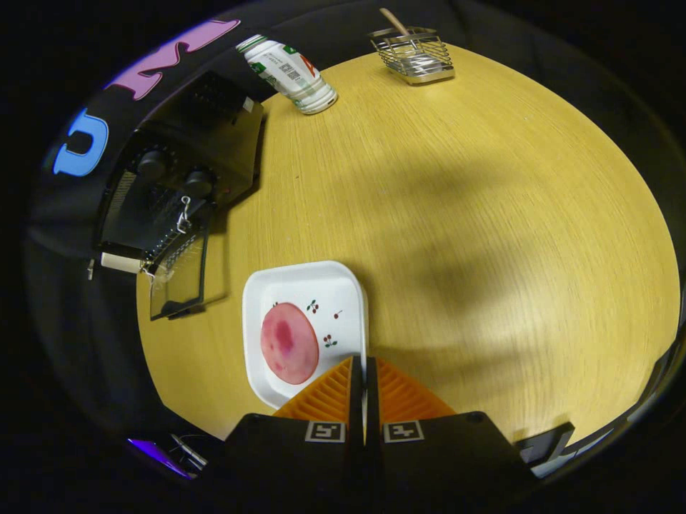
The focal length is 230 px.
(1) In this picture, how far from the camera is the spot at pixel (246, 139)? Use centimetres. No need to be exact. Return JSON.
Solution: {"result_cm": 27}
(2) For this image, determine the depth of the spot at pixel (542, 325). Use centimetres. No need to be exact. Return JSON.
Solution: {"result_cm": 12}
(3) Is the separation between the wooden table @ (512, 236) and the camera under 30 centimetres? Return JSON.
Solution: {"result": true}
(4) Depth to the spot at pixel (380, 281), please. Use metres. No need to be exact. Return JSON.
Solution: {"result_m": 0.19}
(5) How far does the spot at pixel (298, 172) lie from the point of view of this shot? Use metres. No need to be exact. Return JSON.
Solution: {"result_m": 0.26}
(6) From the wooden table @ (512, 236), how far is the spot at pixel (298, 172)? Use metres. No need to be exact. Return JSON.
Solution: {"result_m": 0.24}
